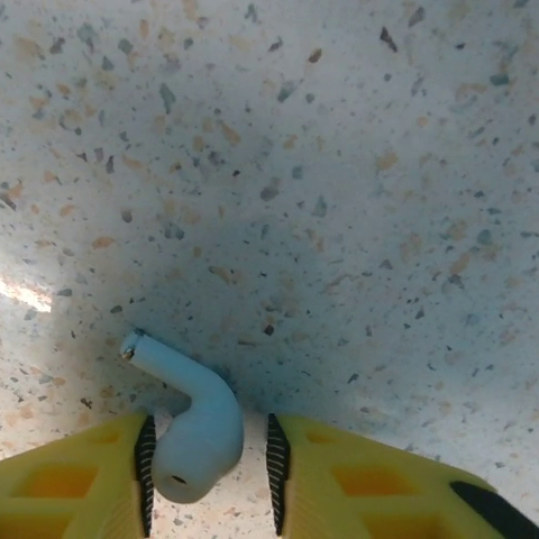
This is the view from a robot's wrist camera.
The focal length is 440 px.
What's the range from the camera to the white earbud? Round it.
8 centimetres.
